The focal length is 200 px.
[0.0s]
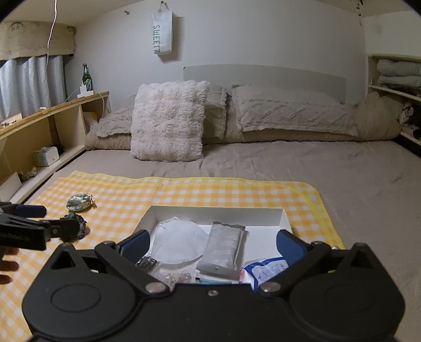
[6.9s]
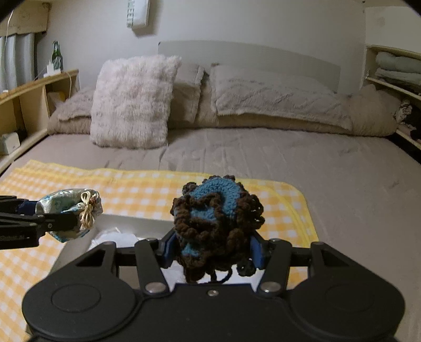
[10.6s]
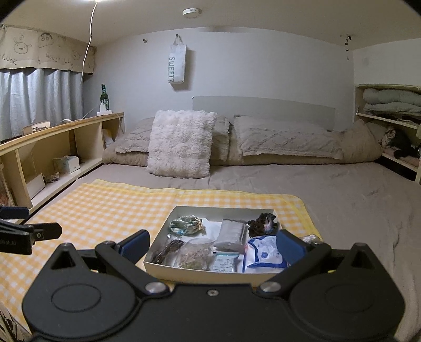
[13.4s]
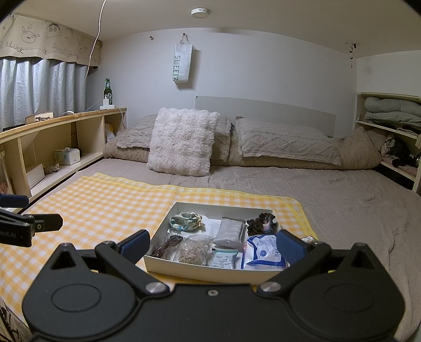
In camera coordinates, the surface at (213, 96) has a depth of 134.9 cm.
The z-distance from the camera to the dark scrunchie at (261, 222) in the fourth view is 52.8 cm.
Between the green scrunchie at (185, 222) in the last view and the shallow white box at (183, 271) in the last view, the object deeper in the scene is the green scrunchie.
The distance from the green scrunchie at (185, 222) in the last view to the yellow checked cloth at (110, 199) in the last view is 36.5 cm.
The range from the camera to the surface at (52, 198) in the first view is 54.4 cm.
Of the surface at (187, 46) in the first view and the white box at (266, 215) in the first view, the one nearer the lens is the white box at (266, 215) in the first view.
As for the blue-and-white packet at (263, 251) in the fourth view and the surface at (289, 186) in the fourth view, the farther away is the surface at (289, 186) in the fourth view.
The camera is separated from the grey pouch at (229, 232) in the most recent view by 52.5 cm.
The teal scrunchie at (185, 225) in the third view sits 52.6 cm from the camera.
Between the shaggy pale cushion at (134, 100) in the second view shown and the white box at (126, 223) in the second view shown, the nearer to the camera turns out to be the white box.
